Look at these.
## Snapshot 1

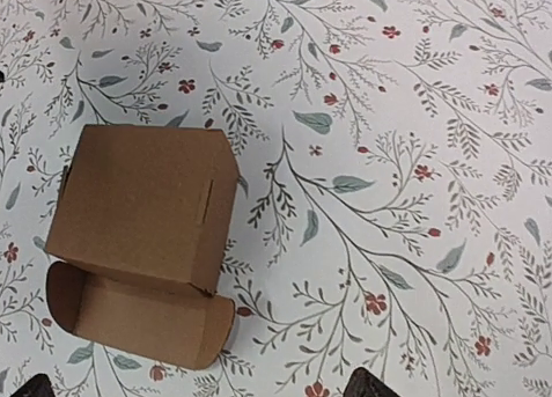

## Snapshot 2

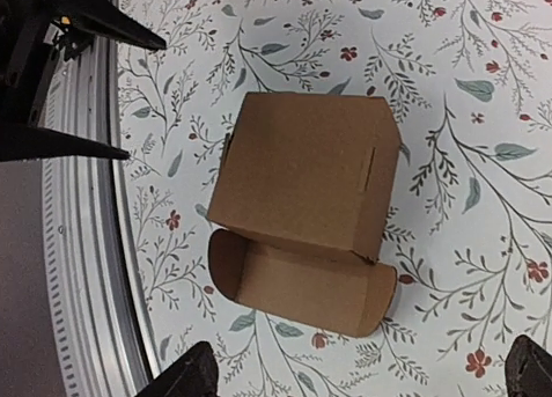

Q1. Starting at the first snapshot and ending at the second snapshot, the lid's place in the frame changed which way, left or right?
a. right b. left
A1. a.

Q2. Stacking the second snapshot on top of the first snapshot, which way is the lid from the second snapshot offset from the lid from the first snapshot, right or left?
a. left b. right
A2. b.

